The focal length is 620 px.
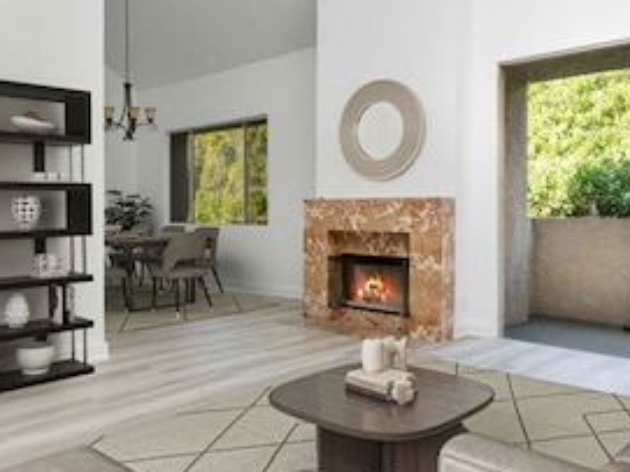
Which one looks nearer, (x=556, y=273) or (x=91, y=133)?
(x=91, y=133)

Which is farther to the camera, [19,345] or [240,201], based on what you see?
[240,201]

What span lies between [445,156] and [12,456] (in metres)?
3.77

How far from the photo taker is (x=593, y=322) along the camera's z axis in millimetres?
6137

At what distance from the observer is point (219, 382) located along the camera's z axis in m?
3.88

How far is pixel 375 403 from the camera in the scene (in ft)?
8.13

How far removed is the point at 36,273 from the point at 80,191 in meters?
0.60

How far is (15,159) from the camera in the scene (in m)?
3.91

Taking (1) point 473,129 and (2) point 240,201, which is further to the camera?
(2) point 240,201

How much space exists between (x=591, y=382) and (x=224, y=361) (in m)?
2.34

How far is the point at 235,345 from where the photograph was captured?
192 inches

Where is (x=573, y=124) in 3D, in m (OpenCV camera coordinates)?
(3.27, -1.47, 8.33)

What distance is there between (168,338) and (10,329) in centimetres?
153

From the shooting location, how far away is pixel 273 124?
7.48 meters

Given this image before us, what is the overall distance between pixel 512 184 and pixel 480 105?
0.92 meters

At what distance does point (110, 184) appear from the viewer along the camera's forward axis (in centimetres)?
950

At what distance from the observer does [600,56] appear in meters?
4.97

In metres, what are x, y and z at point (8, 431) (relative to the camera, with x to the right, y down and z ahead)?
(-1.53, 0.96, 3.01)

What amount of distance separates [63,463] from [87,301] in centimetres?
266

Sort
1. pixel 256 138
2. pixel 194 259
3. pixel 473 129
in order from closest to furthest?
pixel 473 129, pixel 194 259, pixel 256 138

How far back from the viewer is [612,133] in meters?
7.99

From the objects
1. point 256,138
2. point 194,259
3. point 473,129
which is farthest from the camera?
point 256,138

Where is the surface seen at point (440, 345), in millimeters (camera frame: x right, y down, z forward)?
(943, 830, 5036)
